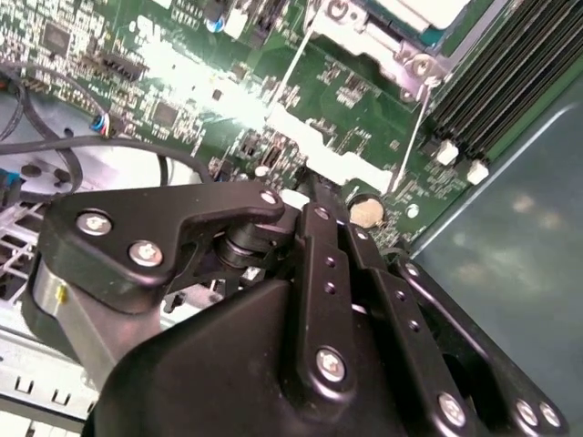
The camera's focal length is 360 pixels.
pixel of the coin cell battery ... 366,210
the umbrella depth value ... No umbrella in view.
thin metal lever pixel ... 413,138
